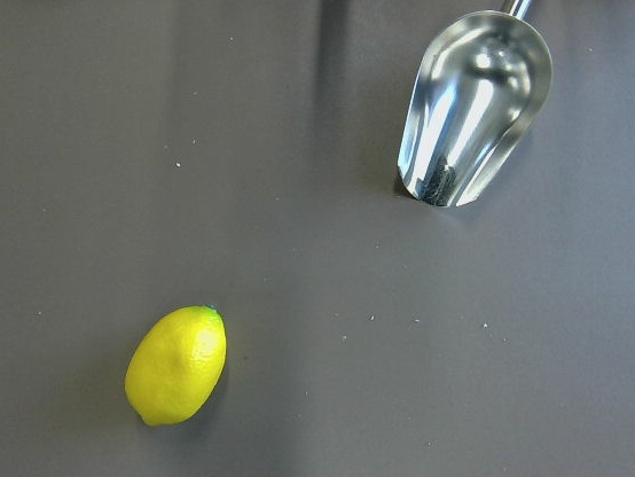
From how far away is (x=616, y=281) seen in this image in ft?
1.361

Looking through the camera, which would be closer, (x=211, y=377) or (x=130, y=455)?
(x=211, y=377)

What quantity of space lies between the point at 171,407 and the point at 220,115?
9.30 inches

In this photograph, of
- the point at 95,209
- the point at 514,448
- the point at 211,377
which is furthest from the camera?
the point at 95,209

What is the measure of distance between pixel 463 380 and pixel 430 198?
0.143 metres

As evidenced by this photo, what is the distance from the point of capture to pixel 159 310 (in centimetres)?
42.2

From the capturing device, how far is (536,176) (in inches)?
16.92

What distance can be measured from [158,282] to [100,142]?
0.130 meters

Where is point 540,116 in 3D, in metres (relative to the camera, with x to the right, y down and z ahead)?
(0.182, -0.100, 0.437)

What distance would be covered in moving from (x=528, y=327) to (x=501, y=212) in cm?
9.2

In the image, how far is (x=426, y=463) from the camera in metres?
0.398

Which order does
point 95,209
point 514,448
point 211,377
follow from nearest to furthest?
point 211,377
point 514,448
point 95,209

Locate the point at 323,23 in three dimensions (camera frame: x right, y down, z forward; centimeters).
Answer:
(0.5, -18.4, 45.5)

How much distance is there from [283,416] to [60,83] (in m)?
0.337

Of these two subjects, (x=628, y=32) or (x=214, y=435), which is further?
(x=628, y=32)

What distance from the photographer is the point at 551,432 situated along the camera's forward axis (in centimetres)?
39.9

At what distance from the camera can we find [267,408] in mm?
408

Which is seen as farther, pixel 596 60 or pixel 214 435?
pixel 596 60

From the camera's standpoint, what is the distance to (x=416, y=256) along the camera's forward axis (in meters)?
0.423

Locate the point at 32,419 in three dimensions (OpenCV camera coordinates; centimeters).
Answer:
(-22.4, 14.2, 41.1)

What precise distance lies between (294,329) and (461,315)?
0.131 meters

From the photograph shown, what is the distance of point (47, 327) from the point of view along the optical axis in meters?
0.422

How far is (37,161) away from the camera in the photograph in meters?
0.444
